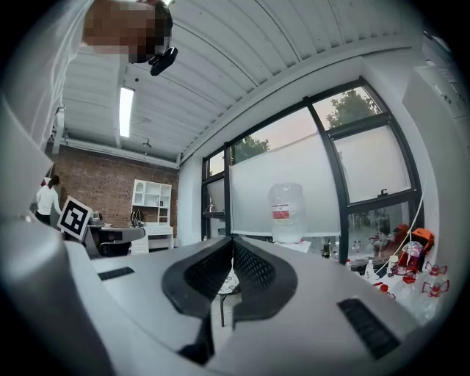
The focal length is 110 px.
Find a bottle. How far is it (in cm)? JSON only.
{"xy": [286, 196], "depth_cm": 75.9}
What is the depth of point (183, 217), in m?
2.77
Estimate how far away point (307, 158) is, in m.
1.22
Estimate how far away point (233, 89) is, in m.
1.42
